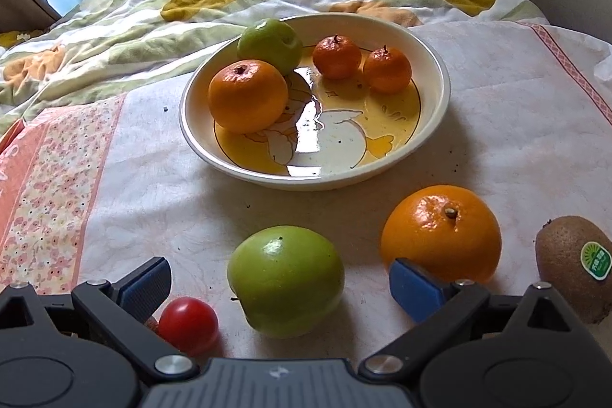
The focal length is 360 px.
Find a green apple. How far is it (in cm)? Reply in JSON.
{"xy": [285, 280], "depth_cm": 14.9}
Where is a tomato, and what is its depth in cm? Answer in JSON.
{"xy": [189, 325], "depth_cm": 16.7}
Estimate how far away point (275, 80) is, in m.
0.244
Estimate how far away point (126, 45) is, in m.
0.784
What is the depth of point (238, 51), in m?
0.283
